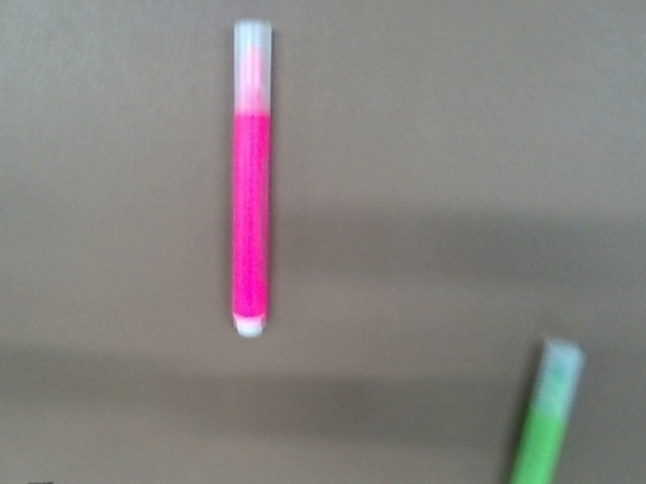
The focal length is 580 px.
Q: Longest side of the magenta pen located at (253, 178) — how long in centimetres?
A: Probably 13.8 cm.
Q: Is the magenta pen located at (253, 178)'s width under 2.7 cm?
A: yes
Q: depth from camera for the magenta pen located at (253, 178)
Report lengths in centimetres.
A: It's roughly 25.4 cm from the lens.
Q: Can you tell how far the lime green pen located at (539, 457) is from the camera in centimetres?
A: Roughly 28.9 cm.
